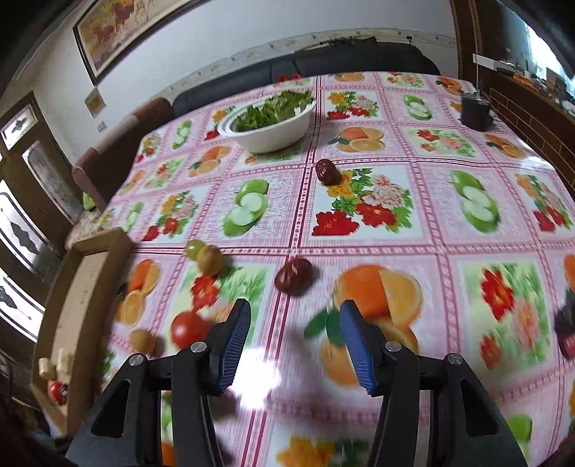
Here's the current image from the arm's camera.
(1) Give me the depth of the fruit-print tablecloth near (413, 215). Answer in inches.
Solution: 6.9 inches
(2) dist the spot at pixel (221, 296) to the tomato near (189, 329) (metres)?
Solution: 0.046 metres
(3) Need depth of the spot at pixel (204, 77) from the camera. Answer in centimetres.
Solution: 122.1 centimetres
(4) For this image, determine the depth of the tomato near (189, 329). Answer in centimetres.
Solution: 13.6 centimetres
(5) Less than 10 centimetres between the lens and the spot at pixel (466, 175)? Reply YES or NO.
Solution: NO
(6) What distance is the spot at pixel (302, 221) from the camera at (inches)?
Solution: 8.0 inches
